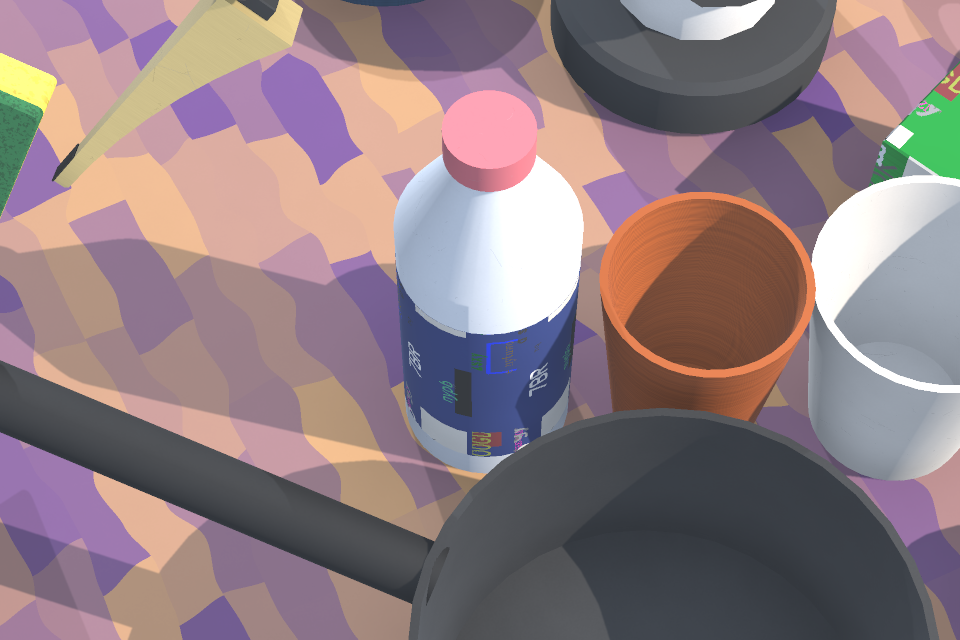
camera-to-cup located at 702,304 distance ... 0.753 metres.
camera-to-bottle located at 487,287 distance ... 0.650 metres.
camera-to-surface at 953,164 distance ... 0.751 metres.
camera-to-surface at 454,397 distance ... 0.715 metres.
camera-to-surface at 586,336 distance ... 0.796 metres.
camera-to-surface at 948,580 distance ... 0.744 metres.
